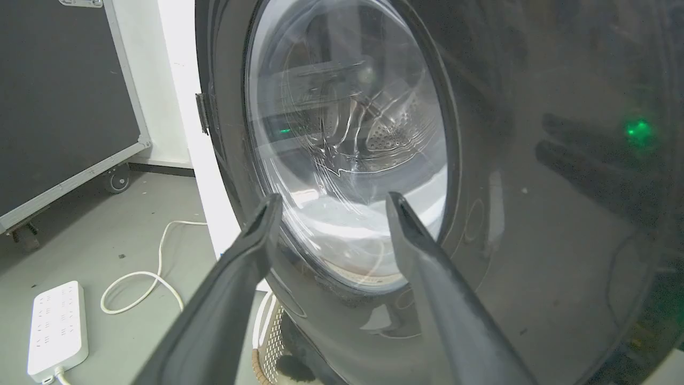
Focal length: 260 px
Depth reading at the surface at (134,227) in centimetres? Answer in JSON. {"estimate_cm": 88.5}
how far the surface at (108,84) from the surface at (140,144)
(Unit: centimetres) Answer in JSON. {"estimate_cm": 25.9}
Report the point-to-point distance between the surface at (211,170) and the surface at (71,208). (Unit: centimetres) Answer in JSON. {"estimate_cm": 95.9}
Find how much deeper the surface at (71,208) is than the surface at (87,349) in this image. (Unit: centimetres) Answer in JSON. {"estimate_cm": 45.0}
